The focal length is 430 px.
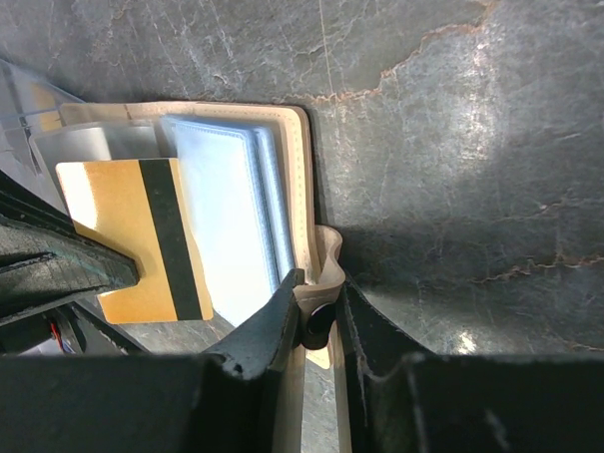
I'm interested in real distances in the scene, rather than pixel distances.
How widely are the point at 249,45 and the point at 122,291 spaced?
0.131 metres

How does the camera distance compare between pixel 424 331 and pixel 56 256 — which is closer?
pixel 424 331

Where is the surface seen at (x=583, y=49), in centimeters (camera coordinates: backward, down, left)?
(-7.8, -3.3, -5.3)

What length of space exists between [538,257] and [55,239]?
18.5 centimetres

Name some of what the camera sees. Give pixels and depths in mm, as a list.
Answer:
- gold-orange credit card (138, 235): 194 mm

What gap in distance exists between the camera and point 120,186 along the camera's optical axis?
18.3cm

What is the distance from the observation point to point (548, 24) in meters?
0.080

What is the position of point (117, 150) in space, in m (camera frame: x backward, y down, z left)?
(-0.187, -0.032, 0.078)

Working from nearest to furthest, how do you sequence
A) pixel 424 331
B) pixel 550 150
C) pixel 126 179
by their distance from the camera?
pixel 550 150, pixel 424 331, pixel 126 179

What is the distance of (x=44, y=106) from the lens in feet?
0.980

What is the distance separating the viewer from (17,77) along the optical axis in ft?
1.026

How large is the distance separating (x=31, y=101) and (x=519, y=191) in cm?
33.3

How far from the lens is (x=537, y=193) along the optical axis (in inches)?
3.68

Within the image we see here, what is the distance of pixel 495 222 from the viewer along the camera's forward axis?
0.103 meters

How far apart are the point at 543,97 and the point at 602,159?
0.017m

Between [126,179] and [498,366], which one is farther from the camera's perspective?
[126,179]

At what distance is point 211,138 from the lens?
155mm

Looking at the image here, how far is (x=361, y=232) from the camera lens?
0.136 m
